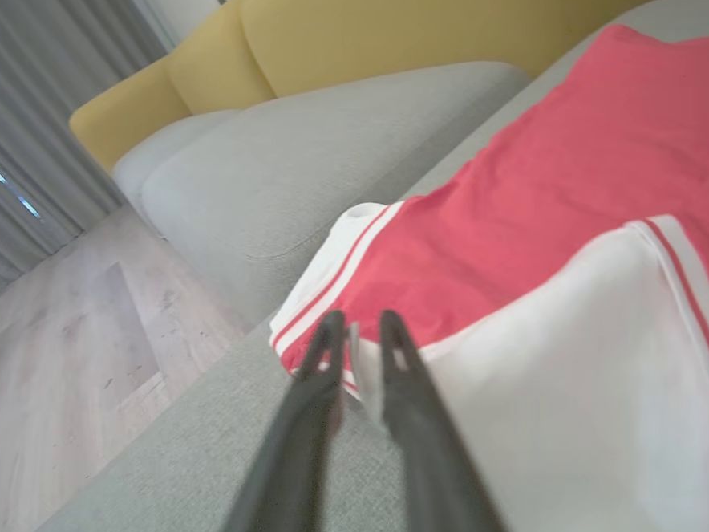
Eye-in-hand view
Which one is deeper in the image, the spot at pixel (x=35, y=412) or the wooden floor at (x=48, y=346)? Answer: The wooden floor at (x=48, y=346).
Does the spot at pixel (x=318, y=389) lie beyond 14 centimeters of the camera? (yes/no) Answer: No.
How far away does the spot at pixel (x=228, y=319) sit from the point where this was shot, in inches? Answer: Approx. 42.0 inches.
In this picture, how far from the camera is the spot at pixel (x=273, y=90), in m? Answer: Approx. 1.442 meters.
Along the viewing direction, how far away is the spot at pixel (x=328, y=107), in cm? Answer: Approx. 77.9 centimeters.
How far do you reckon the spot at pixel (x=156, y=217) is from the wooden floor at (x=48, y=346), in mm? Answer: Approx. 915 millimeters.
